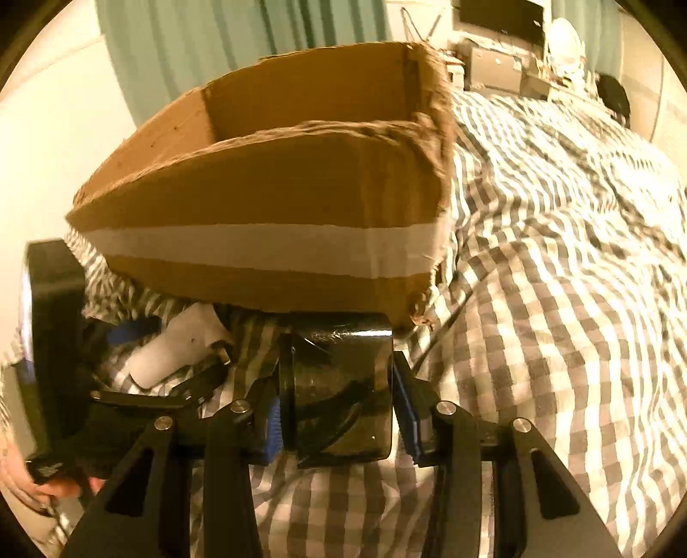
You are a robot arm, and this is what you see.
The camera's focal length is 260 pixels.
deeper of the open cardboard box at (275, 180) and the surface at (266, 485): The surface at (266, 485).
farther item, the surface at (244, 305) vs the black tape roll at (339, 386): The surface at (244, 305).
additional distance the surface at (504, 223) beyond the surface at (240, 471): 151 millimetres.
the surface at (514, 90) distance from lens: 1160 millimetres.
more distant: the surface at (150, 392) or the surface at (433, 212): The surface at (150, 392).
